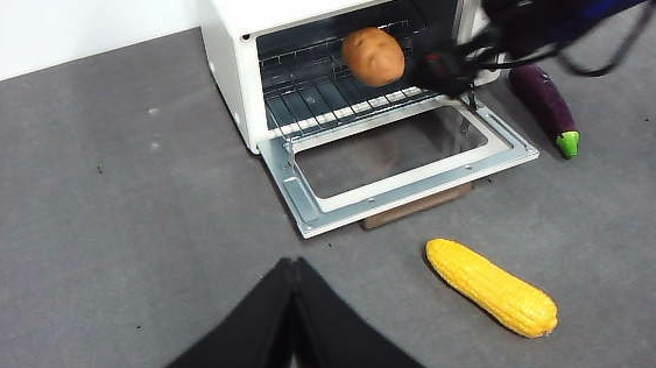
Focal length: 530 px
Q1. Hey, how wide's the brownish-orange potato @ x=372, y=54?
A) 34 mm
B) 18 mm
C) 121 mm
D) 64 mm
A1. D)

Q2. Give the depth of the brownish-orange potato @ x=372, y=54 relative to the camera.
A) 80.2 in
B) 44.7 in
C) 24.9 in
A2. C)

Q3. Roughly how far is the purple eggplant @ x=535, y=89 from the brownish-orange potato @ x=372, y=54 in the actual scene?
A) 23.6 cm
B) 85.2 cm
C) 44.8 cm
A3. A)

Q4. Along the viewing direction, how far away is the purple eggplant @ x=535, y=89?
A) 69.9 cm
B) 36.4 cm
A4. A)

